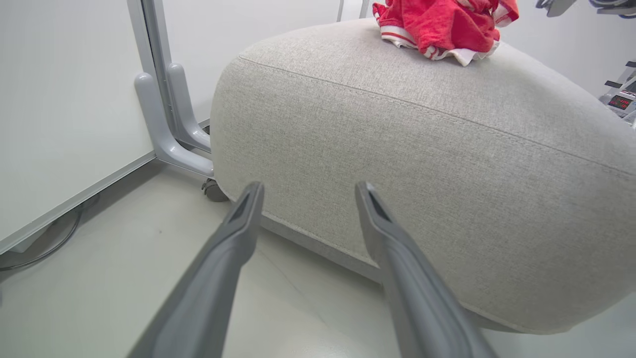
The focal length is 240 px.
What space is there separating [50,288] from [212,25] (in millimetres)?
591

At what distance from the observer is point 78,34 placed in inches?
12.97

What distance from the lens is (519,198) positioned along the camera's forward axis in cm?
21.4

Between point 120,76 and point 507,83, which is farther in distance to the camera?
point 120,76

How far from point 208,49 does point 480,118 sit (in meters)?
0.600

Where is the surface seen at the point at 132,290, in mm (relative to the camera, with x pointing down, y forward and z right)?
(186, 372, -293)

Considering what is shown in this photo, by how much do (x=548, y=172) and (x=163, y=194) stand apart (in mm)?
639

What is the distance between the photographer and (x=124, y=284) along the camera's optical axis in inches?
14.86

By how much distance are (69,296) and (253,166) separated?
354 mm

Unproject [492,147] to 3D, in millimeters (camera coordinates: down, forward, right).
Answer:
(-22, 216, 158)

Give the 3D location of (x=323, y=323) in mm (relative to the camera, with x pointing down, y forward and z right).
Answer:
(236, 376, 9)

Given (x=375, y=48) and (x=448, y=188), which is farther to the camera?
(x=375, y=48)

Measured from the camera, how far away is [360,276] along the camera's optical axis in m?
0.445

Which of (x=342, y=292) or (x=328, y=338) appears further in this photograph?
(x=342, y=292)

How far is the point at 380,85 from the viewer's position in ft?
0.822

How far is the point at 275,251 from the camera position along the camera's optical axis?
0.463 metres

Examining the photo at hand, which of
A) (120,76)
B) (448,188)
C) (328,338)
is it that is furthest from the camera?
(120,76)

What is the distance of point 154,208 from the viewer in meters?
0.504

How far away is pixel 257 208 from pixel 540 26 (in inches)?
57.93

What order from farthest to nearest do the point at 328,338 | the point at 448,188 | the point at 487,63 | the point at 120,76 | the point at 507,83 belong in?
the point at 120,76 → the point at 328,338 → the point at 487,63 → the point at 507,83 → the point at 448,188

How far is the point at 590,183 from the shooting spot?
19.6 cm

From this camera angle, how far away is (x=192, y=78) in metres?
0.565

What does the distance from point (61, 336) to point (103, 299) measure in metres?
0.063
